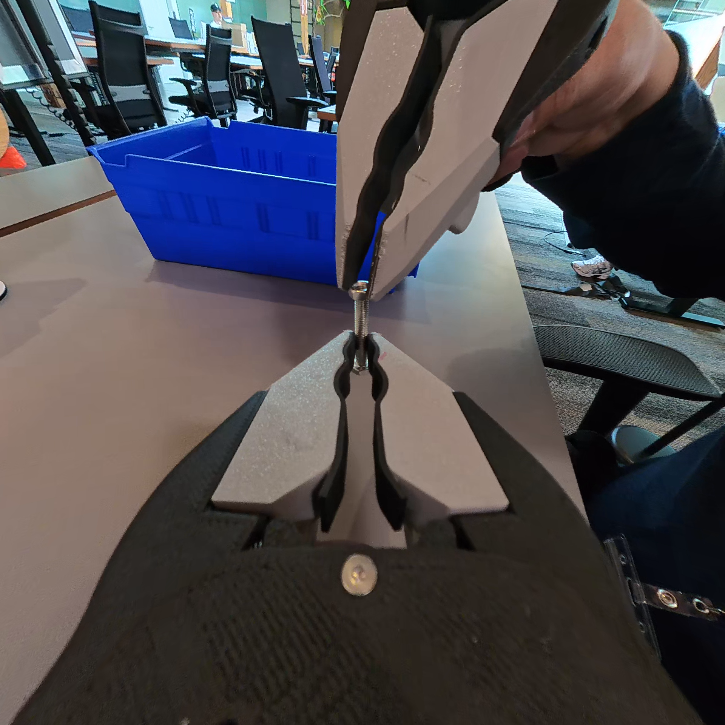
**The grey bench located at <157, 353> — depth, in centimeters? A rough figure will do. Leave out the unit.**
24

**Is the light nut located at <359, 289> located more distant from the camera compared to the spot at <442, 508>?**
yes

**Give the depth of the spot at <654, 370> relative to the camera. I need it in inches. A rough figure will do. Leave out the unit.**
15

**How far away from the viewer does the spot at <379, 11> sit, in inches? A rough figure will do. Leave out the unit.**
4

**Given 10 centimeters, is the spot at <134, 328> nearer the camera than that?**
no

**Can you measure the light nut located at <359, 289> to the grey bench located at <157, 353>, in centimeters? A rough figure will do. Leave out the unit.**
20

